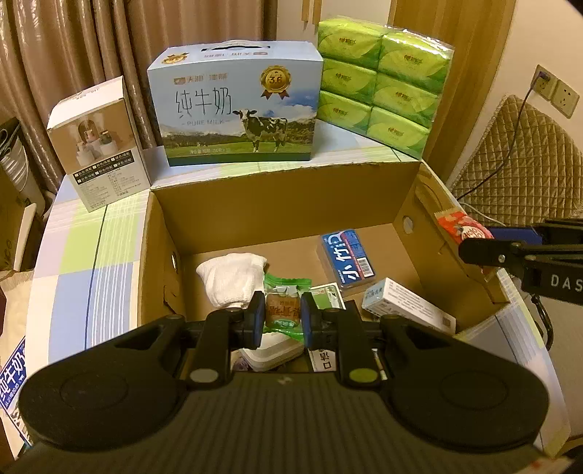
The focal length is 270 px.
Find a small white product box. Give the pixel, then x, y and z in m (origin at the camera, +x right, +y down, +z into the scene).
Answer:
(101, 145), at (-0.283, -0.133, 0.338)

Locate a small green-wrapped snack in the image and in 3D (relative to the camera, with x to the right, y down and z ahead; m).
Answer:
(285, 310), at (0.000, 0.042, 0.142)

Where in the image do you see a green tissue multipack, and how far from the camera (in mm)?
[383, 80], 454 mm

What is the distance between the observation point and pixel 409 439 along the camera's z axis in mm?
37

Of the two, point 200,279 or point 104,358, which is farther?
point 200,279

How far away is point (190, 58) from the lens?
34.4 cm

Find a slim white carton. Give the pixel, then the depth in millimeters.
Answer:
[407,304], 266 millimeters

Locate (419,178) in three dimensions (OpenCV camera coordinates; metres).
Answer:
(0.180, -0.071, 0.326)

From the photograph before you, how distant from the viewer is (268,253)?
37.6 cm

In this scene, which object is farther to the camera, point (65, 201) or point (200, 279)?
point (65, 201)

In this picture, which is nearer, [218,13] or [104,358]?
[104,358]

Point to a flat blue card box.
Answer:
(347, 256)

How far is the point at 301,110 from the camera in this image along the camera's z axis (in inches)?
16.61

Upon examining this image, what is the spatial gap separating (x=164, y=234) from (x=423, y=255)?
33.6cm

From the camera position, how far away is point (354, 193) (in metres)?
0.343

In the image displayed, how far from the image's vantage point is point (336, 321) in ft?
0.314

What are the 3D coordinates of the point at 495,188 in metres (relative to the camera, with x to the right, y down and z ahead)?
(0.697, -0.143, 0.690)

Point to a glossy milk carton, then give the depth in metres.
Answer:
[237,106], 0.406 metres

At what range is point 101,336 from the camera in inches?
11.14

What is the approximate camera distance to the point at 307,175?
301 mm

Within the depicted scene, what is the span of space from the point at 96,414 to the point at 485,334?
17.73 inches

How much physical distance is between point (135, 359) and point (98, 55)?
4.445ft

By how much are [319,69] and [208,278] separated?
1.122 ft
